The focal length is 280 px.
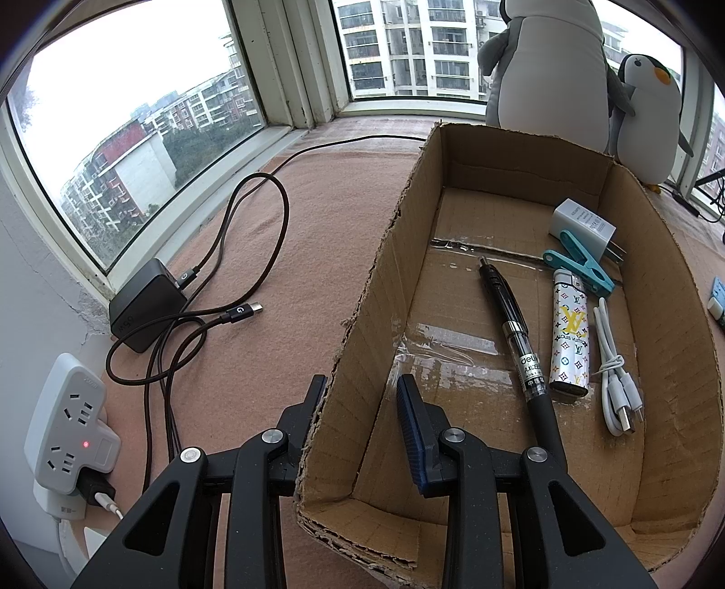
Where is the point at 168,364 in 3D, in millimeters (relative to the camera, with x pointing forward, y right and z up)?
(165, -142, -40)

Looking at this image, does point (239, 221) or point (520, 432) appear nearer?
point (520, 432)

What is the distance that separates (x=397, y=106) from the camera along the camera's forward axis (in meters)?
0.381

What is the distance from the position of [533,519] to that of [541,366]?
9.6 cm

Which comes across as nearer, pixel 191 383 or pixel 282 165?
pixel 191 383

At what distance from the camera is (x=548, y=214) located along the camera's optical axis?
0.187 meters

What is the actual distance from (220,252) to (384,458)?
0.705 feet

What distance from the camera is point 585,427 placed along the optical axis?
9.7 cm

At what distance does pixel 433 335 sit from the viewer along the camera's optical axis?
145 millimetres

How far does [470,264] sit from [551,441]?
11.8cm

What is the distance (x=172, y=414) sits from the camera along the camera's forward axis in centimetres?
14.0

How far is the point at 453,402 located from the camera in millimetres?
122

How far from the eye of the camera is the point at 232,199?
0.657 ft

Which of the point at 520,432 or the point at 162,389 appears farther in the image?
the point at 162,389

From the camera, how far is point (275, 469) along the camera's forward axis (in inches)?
2.64

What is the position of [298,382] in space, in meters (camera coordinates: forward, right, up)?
(0.145, -0.036, -0.040)

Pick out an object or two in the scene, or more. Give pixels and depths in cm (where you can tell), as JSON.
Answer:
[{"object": "white cable", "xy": [619, 385]}, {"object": "black pen", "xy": [517, 335], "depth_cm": 12.3}, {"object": "patterned lighter", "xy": [569, 335], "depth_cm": 11.5}, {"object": "black adapter", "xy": [145, 312], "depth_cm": 16.6}, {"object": "white charger", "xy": [582, 224], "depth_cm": 14.2}, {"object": "teal clip", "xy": [577, 265], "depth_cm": 13.8}]

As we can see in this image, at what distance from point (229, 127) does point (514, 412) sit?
0.473 metres
